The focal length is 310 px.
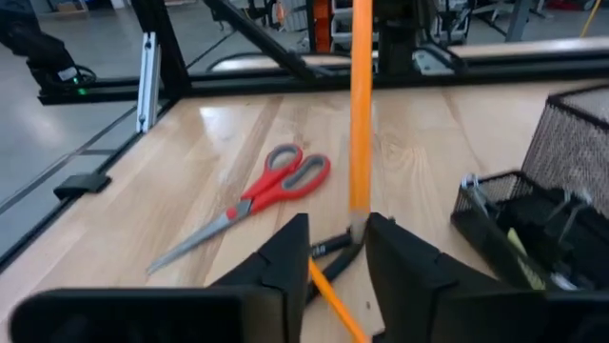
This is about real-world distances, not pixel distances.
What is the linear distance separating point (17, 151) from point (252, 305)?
2.975 metres

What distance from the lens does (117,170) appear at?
1.206 ft

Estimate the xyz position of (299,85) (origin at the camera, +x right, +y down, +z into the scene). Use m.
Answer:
(-0.011, -0.137, 0.478)

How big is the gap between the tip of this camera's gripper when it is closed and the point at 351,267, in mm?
131

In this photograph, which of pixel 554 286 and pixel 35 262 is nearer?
pixel 554 286

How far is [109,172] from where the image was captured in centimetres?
36.3

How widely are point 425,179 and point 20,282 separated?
361mm

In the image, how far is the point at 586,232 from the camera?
0.618 ft

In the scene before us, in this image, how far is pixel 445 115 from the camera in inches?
15.07

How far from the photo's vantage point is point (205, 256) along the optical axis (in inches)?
9.81

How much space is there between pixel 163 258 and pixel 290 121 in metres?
0.237

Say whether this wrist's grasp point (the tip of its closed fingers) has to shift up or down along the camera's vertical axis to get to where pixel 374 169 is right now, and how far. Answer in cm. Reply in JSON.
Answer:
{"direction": "up", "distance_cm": 2.3}

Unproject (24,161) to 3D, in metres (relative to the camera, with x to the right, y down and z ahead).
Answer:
(-1.908, -0.080, 2.054)

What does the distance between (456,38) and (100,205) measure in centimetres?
202.7

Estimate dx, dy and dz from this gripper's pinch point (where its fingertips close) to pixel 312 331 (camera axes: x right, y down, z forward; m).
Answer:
(-0.007, 0.081, 0.084)

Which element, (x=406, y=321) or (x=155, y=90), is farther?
(x=155, y=90)

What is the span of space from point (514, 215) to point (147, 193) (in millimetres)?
335

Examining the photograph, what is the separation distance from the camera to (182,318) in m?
0.035

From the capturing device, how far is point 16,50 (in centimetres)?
47.4

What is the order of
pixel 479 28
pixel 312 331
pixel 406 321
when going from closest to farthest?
pixel 406 321 < pixel 312 331 < pixel 479 28

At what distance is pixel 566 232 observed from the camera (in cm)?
19.7

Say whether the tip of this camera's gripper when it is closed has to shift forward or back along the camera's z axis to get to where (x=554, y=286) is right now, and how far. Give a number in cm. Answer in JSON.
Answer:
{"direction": "forward", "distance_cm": 5.3}

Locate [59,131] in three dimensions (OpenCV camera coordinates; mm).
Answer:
(-1944, -333, 2391)

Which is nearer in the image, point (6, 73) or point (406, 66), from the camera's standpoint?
point (406, 66)

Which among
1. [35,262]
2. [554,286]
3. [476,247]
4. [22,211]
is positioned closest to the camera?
[554,286]

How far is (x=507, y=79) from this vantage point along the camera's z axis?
1.418ft

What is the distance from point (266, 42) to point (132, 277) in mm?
352
